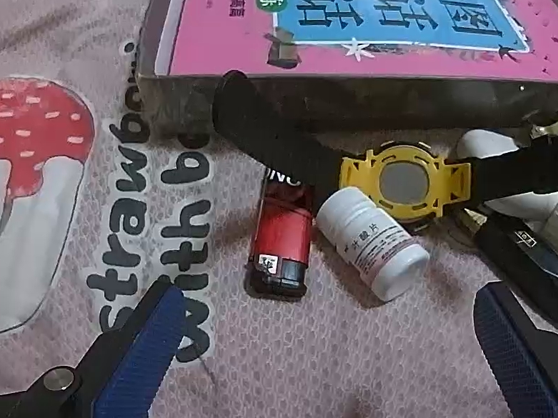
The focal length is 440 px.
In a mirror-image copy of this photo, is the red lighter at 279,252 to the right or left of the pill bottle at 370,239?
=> right
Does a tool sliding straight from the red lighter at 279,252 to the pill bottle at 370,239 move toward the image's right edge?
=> yes
